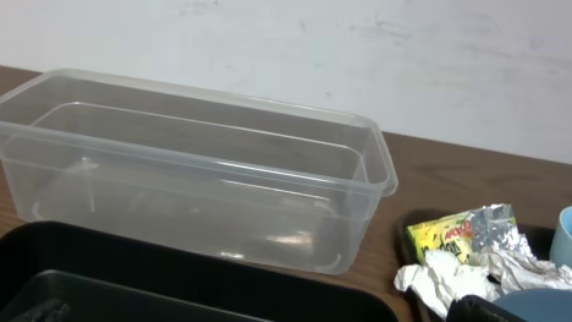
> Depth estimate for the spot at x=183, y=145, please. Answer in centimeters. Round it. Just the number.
41
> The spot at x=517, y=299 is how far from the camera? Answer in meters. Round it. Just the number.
0.27
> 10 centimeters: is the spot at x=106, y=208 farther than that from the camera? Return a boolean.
true
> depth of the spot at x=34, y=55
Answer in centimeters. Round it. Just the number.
59
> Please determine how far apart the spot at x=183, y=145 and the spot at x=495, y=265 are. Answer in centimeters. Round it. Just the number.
31
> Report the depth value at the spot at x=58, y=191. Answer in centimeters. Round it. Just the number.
32
